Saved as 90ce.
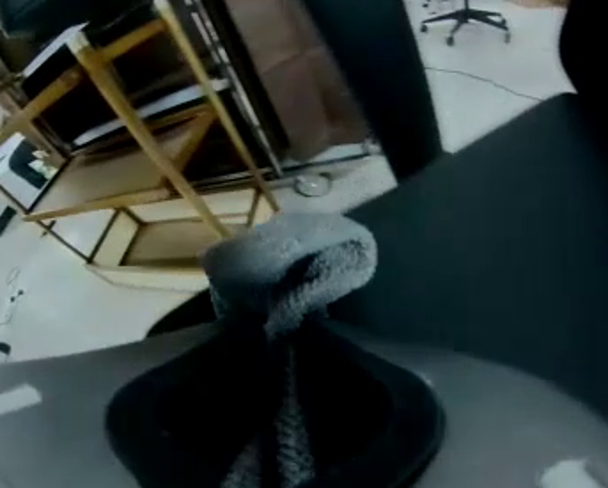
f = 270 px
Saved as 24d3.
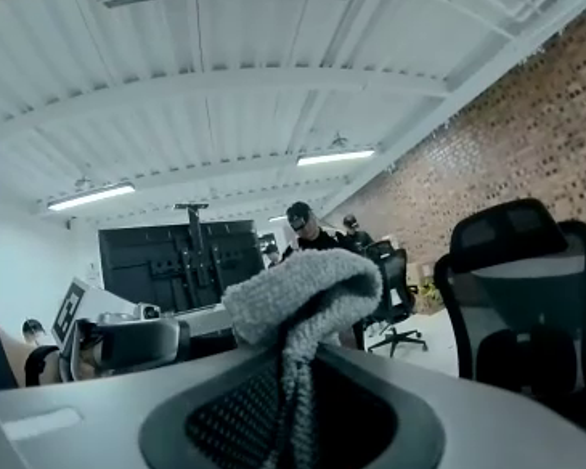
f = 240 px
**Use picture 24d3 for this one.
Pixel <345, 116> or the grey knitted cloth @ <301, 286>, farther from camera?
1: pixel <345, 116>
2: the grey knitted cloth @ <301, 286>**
1

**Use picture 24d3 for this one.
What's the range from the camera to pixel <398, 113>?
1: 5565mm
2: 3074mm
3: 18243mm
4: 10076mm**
2

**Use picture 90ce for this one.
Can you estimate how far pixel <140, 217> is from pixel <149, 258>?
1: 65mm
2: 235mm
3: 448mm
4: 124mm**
2

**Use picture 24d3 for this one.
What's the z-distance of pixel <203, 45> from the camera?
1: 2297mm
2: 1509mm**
2

